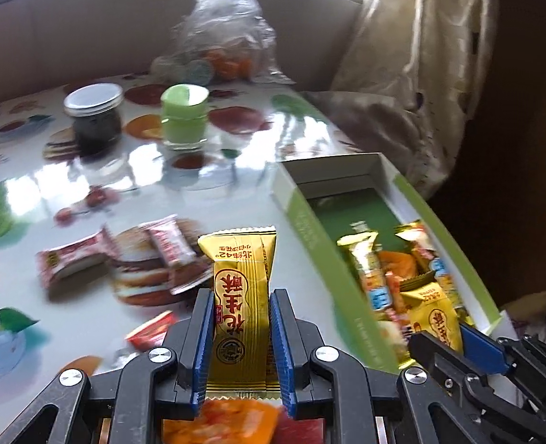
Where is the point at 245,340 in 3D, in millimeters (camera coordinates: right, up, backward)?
(-10, -47, -110)

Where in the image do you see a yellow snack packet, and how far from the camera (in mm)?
(242, 285), 120 mm

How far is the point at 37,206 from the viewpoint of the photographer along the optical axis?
0.743 ft

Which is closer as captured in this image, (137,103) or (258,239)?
(258,239)

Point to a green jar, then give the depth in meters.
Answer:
[185,115], 0.295 meters

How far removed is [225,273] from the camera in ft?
0.399

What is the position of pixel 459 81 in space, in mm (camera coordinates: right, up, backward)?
(440, 317, -524)

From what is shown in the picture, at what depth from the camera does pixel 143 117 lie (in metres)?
0.362

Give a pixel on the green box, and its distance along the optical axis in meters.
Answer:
(318,247), 0.246 meters

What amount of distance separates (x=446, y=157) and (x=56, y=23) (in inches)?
34.64

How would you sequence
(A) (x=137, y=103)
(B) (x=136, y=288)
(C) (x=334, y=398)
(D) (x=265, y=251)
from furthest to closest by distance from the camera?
1. (A) (x=137, y=103)
2. (B) (x=136, y=288)
3. (D) (x=265, y=251)
4. (C) (x=334, y=398)

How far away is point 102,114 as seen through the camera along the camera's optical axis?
0.280 meters

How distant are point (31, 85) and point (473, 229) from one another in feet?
4.021

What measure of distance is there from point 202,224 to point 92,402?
21.1 centimetres

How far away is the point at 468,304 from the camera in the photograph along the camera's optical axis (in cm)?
25.5

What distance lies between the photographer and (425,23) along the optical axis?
48.2 centimetres

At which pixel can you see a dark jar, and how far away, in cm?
(94, 117), 27.7 cm

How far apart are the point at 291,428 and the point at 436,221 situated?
0.247 meters

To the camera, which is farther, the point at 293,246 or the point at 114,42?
the point at 114,42

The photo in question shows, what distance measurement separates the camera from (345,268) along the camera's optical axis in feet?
0.710

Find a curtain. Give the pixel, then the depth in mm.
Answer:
(409, 69), 582 mm

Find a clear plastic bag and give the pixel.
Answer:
(222,31)

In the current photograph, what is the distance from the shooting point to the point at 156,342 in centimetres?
17.5
